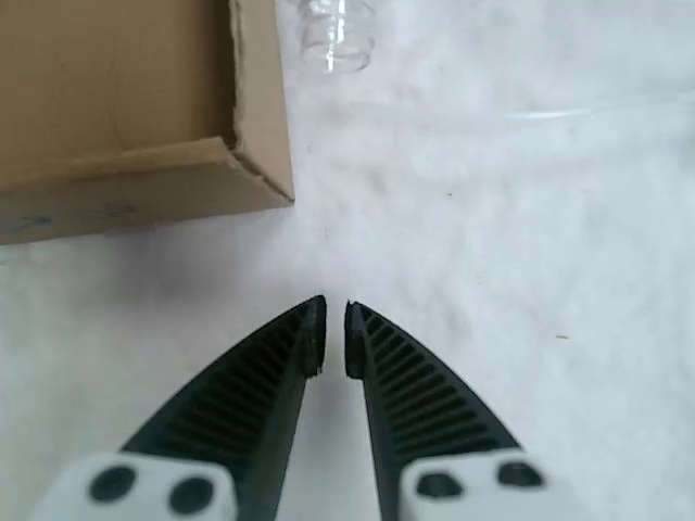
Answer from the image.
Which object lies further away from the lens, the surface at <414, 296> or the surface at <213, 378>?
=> surface at <414, 296>
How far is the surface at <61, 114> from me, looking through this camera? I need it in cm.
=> 16.2
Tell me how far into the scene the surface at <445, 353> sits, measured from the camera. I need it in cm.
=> 16.0
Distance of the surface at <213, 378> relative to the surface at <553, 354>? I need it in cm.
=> 10.7
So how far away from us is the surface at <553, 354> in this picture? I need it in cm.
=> 15.5
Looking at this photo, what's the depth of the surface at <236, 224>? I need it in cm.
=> 17.1
